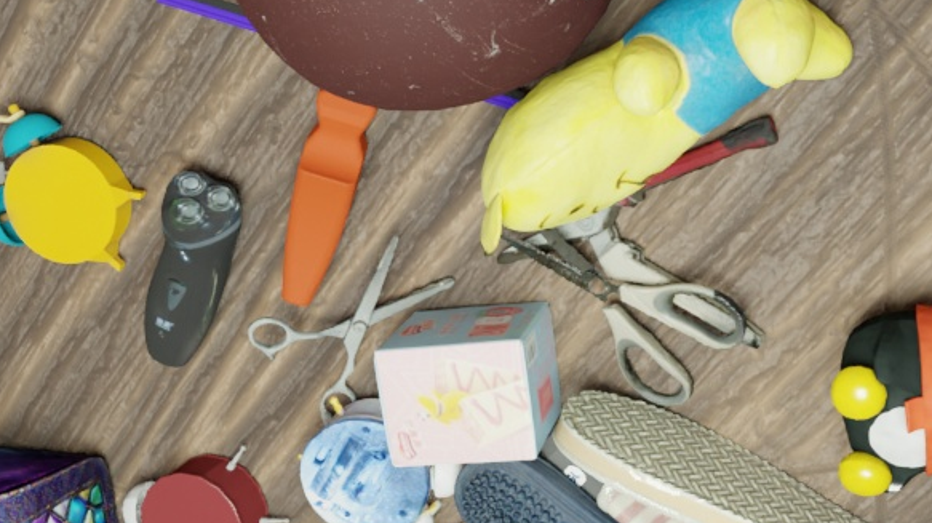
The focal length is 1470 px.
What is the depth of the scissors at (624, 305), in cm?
90.3
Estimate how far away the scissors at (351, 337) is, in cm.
98.6
